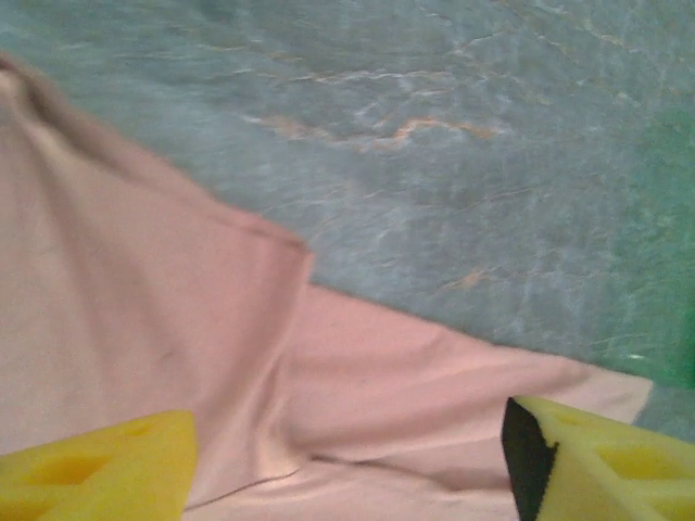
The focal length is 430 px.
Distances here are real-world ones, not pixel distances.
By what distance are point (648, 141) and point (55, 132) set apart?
1.447ft

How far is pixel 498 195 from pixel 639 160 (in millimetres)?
171

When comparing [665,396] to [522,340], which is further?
[665,396]

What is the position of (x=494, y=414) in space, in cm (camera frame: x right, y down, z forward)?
(11.7, 11.7, 32.7)

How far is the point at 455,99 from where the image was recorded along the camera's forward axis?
271 mm

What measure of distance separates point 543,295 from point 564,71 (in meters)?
0.170

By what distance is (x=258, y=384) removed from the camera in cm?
23.8

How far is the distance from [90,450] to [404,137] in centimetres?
23.1

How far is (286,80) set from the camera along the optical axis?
0.723ft

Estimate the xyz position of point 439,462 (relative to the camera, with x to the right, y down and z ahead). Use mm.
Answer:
(71, 148, 312)

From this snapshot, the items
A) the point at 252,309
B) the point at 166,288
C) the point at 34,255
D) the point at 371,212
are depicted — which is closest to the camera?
the point at 34,255

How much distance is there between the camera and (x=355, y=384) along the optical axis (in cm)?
26.8

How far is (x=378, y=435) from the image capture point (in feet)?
0.925

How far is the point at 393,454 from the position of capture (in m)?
0.290

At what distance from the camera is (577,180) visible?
0.337 m

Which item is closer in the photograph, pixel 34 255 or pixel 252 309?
pixel 34 255

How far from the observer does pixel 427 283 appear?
28.2cm

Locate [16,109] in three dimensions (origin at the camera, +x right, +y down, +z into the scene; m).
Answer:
(-0.132, -0.062, 0.172)

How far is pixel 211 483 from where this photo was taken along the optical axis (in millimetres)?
233

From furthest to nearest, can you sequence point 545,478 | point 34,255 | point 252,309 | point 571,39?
point 571,39 > point 252,309 > point 34,255 > point 545,478

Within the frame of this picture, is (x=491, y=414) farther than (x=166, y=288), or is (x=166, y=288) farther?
(x=491, y=414)

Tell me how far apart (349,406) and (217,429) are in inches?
3.19

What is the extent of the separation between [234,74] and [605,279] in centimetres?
34.7
